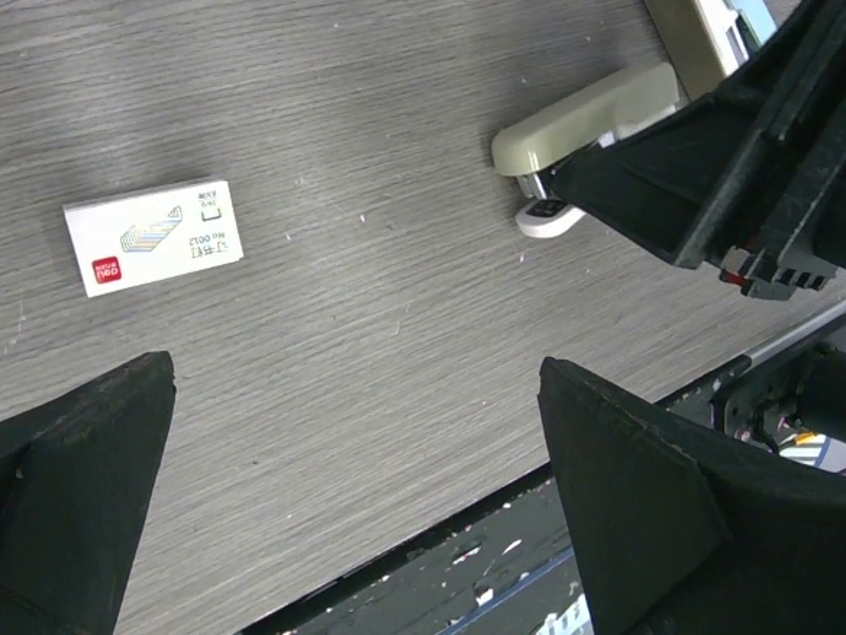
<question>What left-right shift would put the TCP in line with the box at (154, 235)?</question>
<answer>7.0 centimetres to the left</answer>
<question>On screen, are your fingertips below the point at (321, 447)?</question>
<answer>no</answer>
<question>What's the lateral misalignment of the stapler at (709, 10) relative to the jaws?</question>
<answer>17.1 centimetres to the right</answer>
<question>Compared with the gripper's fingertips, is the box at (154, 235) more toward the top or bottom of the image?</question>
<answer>top</answer>
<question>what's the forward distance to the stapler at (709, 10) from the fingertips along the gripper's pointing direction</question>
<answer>21.4 centimetres</answer>
